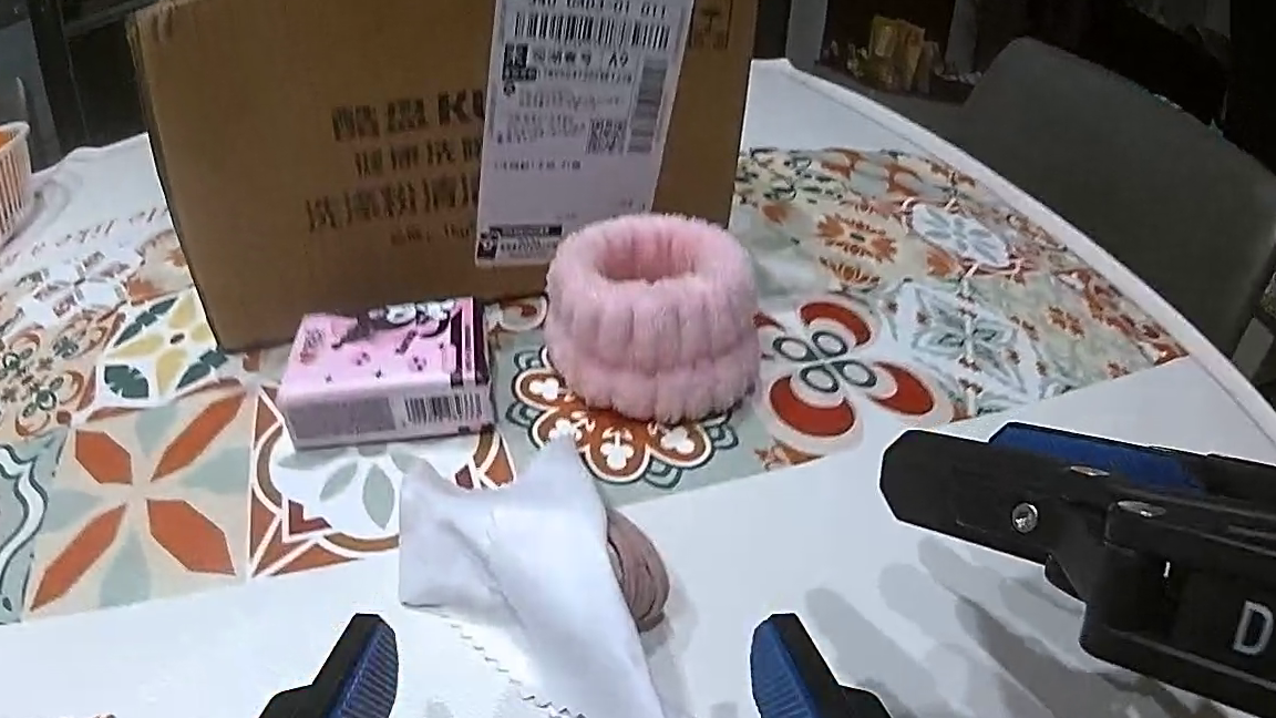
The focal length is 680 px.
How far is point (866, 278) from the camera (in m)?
0.322
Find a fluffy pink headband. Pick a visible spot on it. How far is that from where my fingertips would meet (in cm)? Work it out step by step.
Where the fingertips would meet: pixel (572, 628), depth ≈ 13.1 cm
Fluffy pink headband: pixel (649, 330), depth ≈ 21.0 cm
Ahead = object depth - fingertip depth = 21.0 - 13.1 = 7.9 cm
Right of the fingertips ≈ 2.4 cm
Down from the fingertips ≈ -7.2 cm
Distance = sqrt(ahead^2 + right^2 + down^2) = sqrt(7.9^2 + 2.4^2 + (-7.2)^2) = 11.0 cm
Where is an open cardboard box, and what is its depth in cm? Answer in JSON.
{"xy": [361, 142], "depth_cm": 21.9}
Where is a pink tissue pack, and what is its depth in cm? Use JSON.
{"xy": [389, 369], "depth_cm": 21.6}
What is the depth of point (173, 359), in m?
0.268
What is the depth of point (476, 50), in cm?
20.7
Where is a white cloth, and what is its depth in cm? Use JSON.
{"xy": [549, 585], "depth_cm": 15.2}
